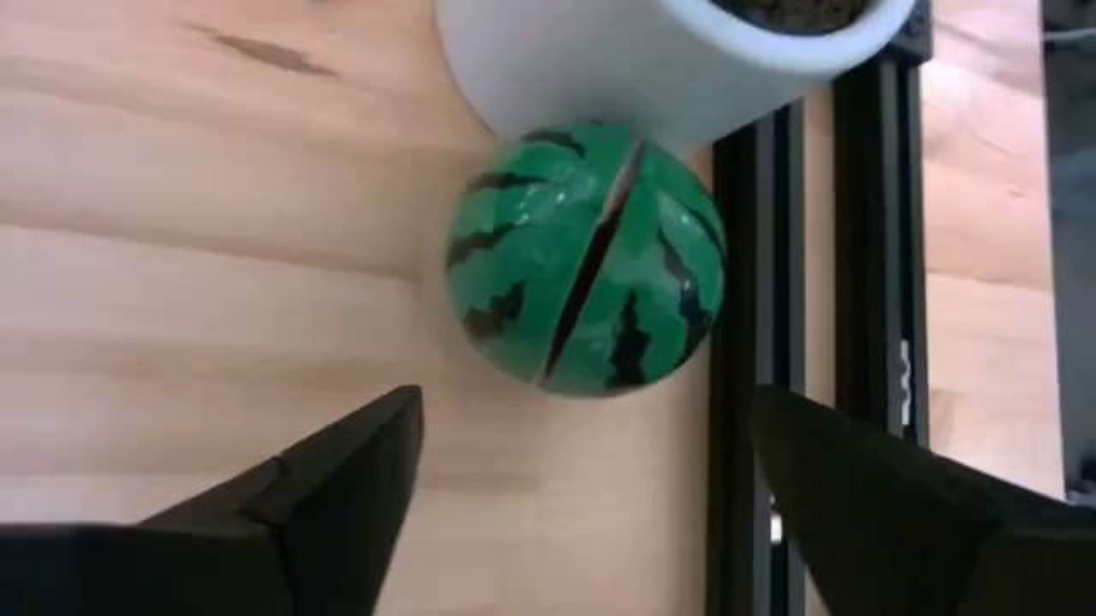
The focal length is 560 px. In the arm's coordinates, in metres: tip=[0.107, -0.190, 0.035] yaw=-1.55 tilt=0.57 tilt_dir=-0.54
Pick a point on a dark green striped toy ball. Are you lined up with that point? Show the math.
Dark green striped toy ball: pixel (583, 257)
Where the gripper would land: (573, 404)
Offset right in the picture ~ -0.005 m
Offset up in the picture ~ 0.028 m
Picture right, in the arm's axes = (cos(yaw), sin(yaw)) = (cos(-1.55), sin(-1.55)) = (0.021, -1.000)
Picture up, in the arm's axes = (-sin(yaw), cos(yaw)) = (1.000, 0.021)
Move = offset right * picture right + offset up * picture up = -0.005 * (0.021, -1.000) + 0.028 * (1.000, 0.021) = (0.028, 0.006) m
New position = tip + move = (0.107, -0.190) + (0.028, 0.006) = (0.135, -0.184) m
Distance to move = sqrt(0.028**2 + 0.006**2) = 0.029 m
Lined up (within 0.02 m)? 0.029 >= 0.02, so no
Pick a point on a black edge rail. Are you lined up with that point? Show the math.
Black edge rail: pixel (754, 344)
Where the gripper would land: (573, 404)
Offset right in the picture ~ 0.064 m
Offset up in the picture ~ 0.016 m
Picture right, in the arm's axes = (cos(yaw), sin(yaw)) = (cos(-1.55), sin(-1.55)) = (0.021, -1.000)
Picture up, in the arm's axes = (-sin(yaw), cos(yaw)) = (1.000, 0.021)
Move = offset right * picture right + offset up * picture up = 0.064 * (0.021, -1.000) + 0.016 * (1.000, 0.021) = (0.017, -0.064) m
New position = tip + move = (0.107, -0.190) + (0.017, -0.064) = (0.124, -0.254) m
Distance to move = sqrt(0.017**2 + (-0.064)**2) = 0.066 m
Lined up (within 0.02 m)? 0.066 >= 0.02, so no
